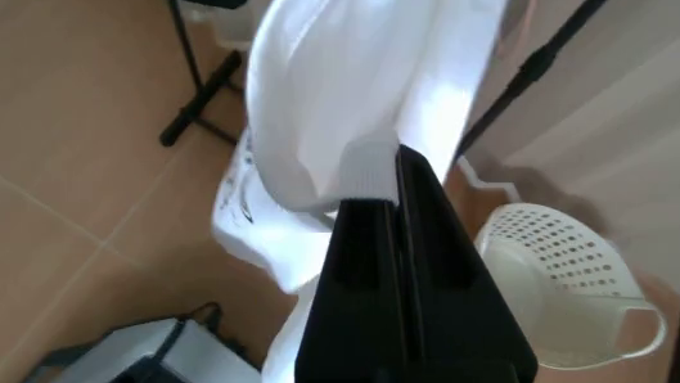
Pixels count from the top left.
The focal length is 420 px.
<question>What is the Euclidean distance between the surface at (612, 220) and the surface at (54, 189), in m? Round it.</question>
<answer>1.69 metres</answer>
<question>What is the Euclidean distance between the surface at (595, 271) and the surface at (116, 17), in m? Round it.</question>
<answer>1.77 metres</answer>
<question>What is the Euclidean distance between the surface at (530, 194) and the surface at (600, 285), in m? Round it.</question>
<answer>0.37 metres</answer>
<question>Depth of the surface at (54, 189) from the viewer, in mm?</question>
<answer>1273 millimetres</answer>
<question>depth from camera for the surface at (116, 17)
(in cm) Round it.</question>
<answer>151 centimetres</answer>
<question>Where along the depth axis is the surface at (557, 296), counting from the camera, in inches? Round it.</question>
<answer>49 inches</answer>
